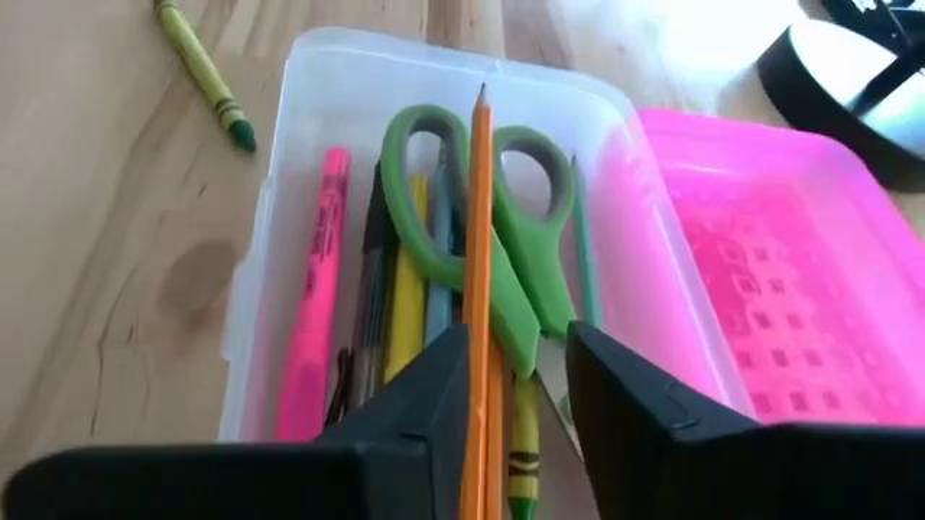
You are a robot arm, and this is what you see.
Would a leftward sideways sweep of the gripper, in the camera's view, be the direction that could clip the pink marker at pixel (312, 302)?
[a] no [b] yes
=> b
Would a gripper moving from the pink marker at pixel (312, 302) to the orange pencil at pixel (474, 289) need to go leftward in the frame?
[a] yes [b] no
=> b
